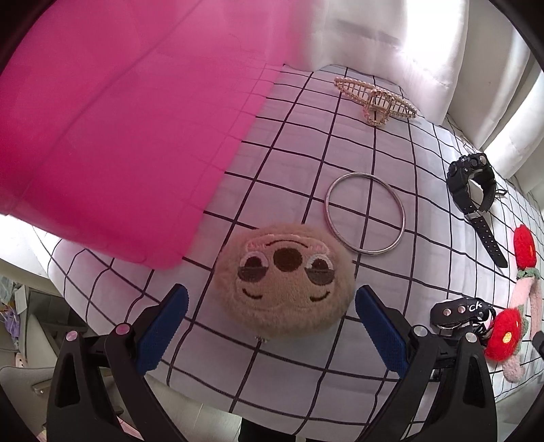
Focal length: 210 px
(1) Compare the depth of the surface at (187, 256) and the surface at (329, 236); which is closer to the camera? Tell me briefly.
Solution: The surface at (329, 236), I think.
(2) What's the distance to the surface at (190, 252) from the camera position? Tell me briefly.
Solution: It's 14.4 cm away.
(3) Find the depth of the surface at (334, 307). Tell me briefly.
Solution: Depth: 9.3 cm.
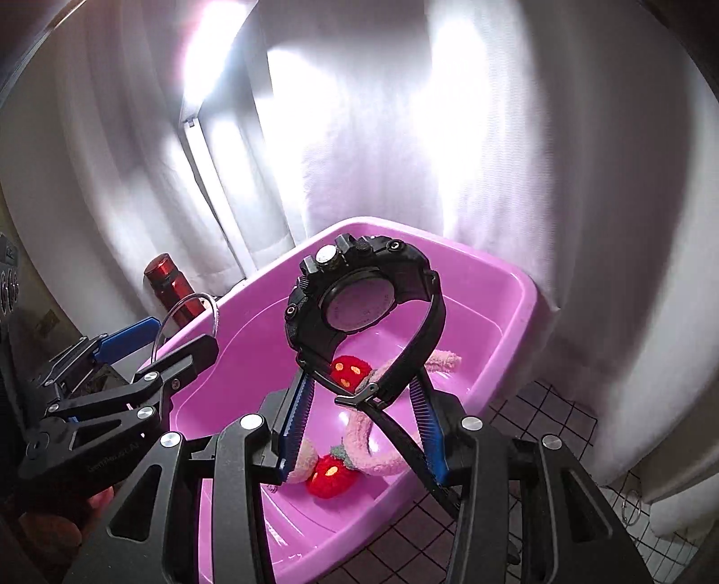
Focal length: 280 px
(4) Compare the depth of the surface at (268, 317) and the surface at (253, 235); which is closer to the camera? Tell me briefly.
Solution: The surface at (268, 317), I think.
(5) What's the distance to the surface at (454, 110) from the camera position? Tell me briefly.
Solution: It's 18.6 cm away.
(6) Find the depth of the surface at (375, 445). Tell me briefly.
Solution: Depth: 30.8 cm.
